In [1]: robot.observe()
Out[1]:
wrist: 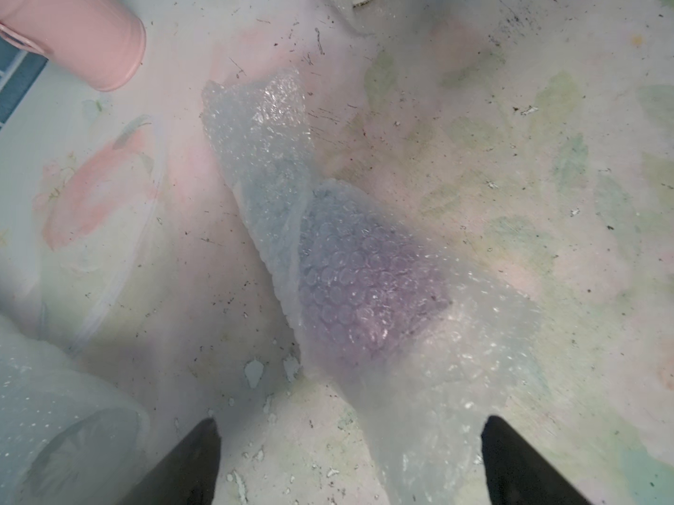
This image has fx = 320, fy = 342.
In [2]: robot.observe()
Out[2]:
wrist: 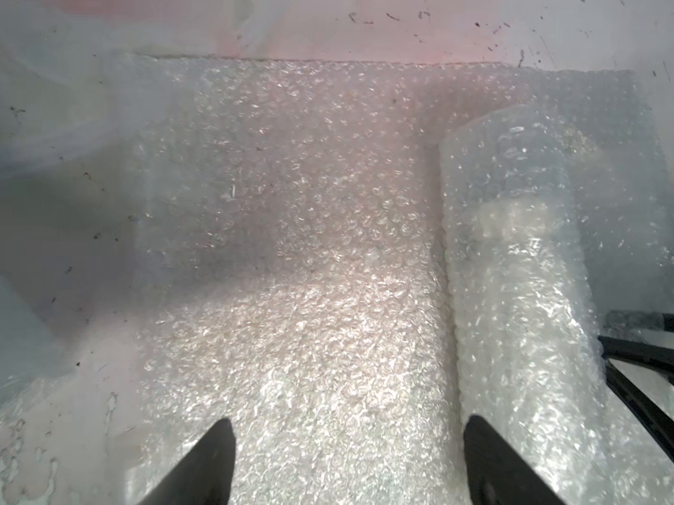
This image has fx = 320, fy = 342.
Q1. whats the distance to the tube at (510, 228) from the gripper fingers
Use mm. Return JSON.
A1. {"answer_mm": 152}

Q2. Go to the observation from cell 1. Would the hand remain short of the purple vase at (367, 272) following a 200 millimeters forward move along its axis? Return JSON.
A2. {"answer": false}

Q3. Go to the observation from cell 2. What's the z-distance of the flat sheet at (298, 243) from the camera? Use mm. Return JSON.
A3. {"answer_mm": 202}

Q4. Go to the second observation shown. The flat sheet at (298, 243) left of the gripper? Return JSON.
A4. {"answer": true}

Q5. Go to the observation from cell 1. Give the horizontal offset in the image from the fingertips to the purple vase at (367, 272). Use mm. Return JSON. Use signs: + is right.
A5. {"right_mm": 9}

